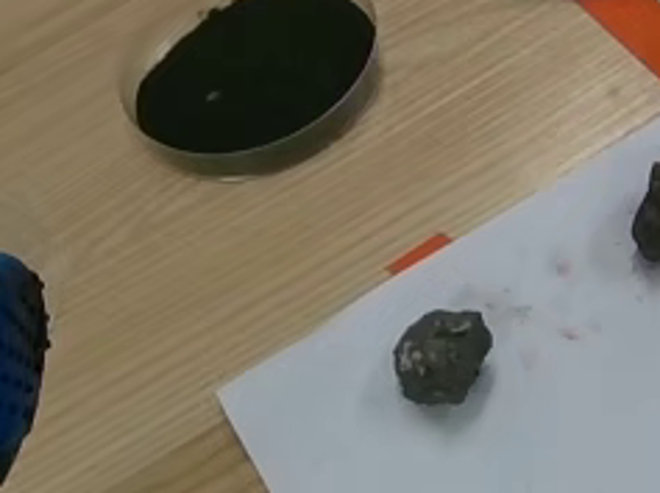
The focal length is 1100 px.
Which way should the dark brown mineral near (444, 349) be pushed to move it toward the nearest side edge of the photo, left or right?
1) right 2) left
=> 1) right
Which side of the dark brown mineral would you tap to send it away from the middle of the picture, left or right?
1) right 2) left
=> 2) left
